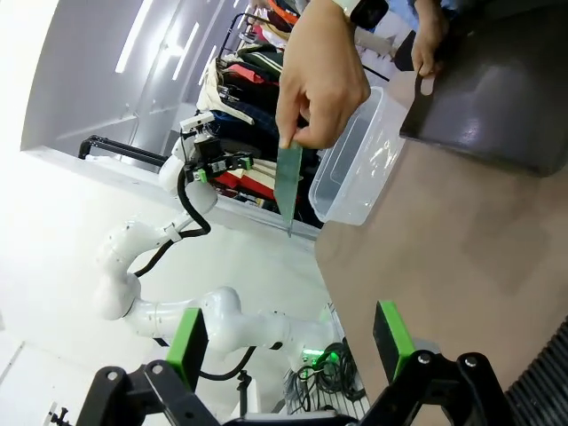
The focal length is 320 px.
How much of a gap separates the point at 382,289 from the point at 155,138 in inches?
225.10

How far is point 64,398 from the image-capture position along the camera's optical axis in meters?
2.068

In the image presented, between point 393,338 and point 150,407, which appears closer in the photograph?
point 150,407

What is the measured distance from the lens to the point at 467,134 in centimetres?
41.5

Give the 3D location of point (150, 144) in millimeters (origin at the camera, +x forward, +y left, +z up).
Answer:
(5239, 2381, 1358)

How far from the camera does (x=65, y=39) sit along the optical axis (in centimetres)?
156.8

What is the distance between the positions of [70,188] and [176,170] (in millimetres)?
1489

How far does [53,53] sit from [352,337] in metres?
2.341

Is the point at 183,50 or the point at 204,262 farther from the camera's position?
the point at 183,50

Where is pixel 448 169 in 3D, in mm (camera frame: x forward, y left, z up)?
(500, -284, 88)

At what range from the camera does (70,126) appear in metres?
2.214

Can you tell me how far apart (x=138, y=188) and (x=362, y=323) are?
1736mm

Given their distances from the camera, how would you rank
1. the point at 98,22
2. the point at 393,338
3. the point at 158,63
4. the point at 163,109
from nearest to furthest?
1. the point at 393,338
2. the point at 98,22
3. the point at 158,63
4. the point at 163,109

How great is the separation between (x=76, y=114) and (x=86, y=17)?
0.876m

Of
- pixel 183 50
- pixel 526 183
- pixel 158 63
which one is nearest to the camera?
pixel 526 183

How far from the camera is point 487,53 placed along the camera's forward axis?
0.393m

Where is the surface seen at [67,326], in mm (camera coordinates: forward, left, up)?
(2171, 1846, -894)

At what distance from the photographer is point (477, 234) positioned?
39.6cm

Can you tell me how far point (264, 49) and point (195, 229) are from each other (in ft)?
4.241

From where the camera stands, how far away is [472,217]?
41.6 cm

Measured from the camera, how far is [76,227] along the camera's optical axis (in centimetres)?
184.7

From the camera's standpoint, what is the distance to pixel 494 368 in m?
0.289

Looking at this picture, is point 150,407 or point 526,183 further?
point 526,183
